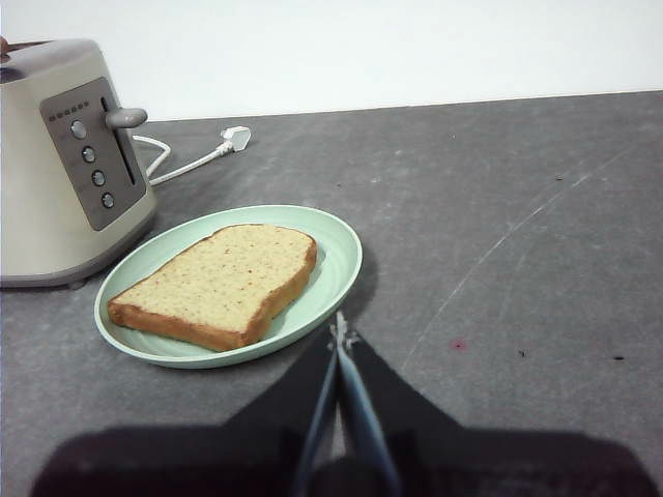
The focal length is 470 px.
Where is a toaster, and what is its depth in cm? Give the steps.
Location: (79, 201)
Endpoints: (78, 39), (78, 283)
Size in the image = 283 − 39 = 244 px
True size ≈ 19.8 cm
Distance = focal length × true size ÷ size in the image = 470 × 19.8 ÷ 244 = 38.1 cm
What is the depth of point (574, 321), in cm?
29.7
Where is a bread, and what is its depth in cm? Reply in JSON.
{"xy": [214, 297], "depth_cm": 32.6}
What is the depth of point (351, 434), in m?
0.10
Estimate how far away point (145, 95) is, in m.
0.80
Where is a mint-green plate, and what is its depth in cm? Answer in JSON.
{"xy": [335, 273], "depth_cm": 36.5}
